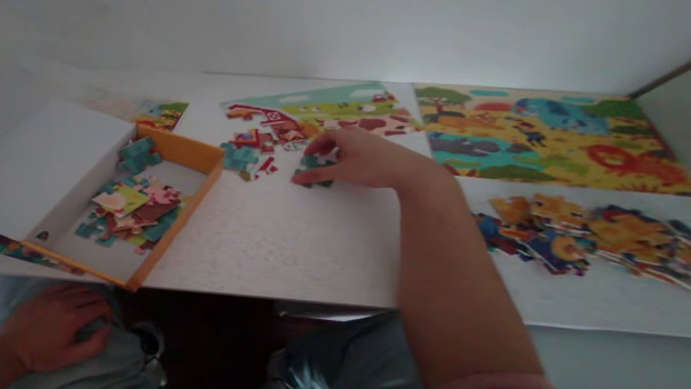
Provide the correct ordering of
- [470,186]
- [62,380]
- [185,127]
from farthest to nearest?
[470,186] → [185,127] → [62,380]

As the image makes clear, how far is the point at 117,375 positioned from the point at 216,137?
16.18 inches

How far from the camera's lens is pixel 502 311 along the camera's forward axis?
0.368 meters

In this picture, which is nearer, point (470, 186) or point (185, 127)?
point (185, 127)

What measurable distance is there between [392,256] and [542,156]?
30.3 centimetres

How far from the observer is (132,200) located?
327 millimetres

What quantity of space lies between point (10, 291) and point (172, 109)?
0.422 m

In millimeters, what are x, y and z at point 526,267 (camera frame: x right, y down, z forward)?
(174, 105, 491)

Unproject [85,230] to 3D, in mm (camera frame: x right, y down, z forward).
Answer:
(-267, 51, 303)

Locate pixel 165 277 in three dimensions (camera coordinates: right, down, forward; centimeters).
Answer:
(-17.2, 11.5, 31.7)

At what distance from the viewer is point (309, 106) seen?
543 millimetres

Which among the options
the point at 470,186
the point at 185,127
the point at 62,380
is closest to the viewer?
the point at 62,380

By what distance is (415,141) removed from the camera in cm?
55.7

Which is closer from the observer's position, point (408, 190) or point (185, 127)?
point (408, 190)

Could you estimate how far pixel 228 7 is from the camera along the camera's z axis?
0.483 m

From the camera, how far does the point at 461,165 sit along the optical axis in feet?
1.842

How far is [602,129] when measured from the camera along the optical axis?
684 millimetres

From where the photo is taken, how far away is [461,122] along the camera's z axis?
2.020ft

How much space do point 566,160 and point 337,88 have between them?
31.7 cm

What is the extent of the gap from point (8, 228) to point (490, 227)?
51.8 centimetres

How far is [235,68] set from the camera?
50.5 centimetres

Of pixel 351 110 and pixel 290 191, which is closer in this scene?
pixel 290 191

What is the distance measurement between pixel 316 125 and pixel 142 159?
0.253 meters
